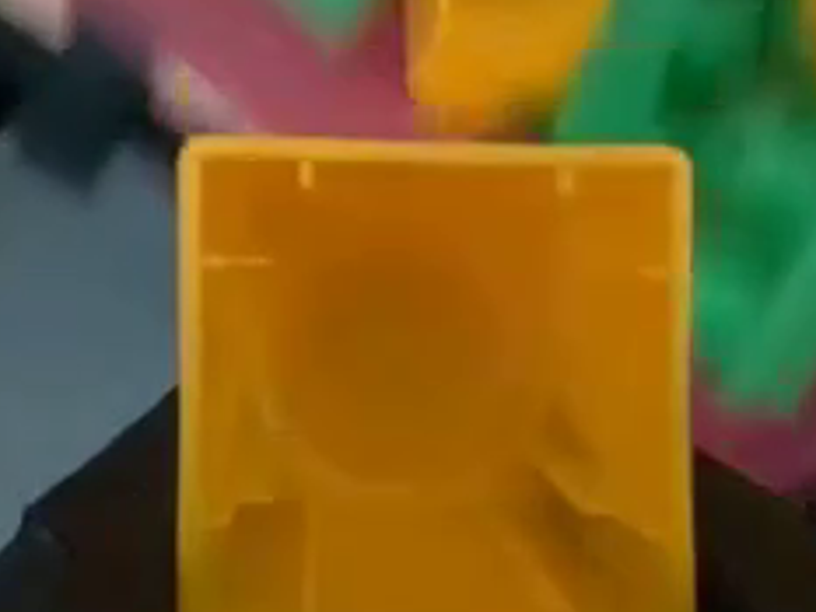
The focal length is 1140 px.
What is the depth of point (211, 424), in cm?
7.0
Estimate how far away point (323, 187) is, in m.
0.07
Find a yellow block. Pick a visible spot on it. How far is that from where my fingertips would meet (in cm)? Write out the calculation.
Where the fingertips would meet: pixel (409, 428), depth: about 10.9 cm
Yellow block: pixel (439, 480), depth: about 7.1 cm
Forward = object depth - fingertip depth = 7.1 - 10.9 = -3.8 cm
Right of the fingertips: about -0.2 cm
Down from the fingertips: about -0.3 cm
Distance = sqrt(forward^2 + right^2 + down^2) = sqrt((-3.8)^2 + (-0.2)^2 + (-0.3)^2) = 3.8 cm
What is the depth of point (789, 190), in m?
0.23
